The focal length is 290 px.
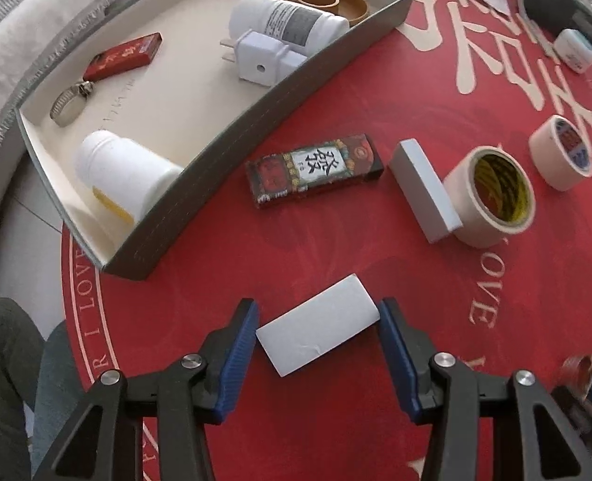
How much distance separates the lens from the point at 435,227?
125 millimetres

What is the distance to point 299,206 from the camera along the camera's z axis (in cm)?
14.3

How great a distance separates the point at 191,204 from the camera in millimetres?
133

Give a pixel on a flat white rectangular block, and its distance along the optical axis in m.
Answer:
[318,331], 0.117 m

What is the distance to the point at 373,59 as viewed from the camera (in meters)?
0.173

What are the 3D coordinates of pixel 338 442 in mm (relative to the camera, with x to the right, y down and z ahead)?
(19, 98, 113)

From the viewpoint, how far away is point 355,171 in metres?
0.136

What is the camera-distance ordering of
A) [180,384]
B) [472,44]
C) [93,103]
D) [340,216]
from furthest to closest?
[472,44], [93,103], [340,216], [180,384]

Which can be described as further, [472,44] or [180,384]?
[472,44]

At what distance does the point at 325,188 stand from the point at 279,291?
5.5 cm

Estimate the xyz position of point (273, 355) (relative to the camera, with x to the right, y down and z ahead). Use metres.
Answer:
(-0.010, 0.049, 0.116)

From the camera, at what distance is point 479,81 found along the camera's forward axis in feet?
0.565

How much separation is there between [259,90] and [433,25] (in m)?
0.190

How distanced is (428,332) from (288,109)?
14.1 cm

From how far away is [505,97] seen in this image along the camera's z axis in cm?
16.9

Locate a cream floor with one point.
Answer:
[24,257]

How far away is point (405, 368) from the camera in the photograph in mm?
74

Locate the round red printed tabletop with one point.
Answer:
[418,297]

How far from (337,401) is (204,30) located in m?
0.268

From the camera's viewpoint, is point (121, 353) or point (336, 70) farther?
point (336, 70)
